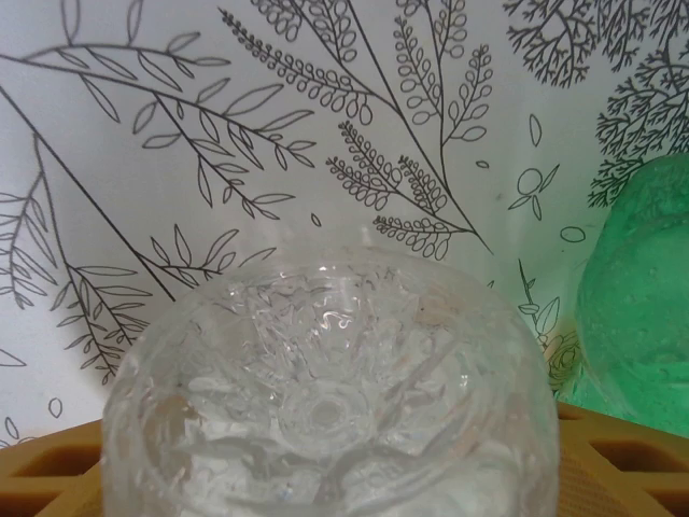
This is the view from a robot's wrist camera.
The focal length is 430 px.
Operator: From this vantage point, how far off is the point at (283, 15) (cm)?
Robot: 6.5 centimeters
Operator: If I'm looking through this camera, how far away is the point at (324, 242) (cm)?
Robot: 8.6 centimeters
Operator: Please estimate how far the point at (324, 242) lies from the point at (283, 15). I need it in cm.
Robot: 4.0 centimeters
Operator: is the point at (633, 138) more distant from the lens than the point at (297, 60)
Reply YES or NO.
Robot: YES
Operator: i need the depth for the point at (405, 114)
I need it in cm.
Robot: 7.6 centimeters
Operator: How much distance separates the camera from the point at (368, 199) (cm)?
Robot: 8.3 centimeters
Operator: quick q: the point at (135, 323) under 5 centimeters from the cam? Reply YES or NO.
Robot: NO
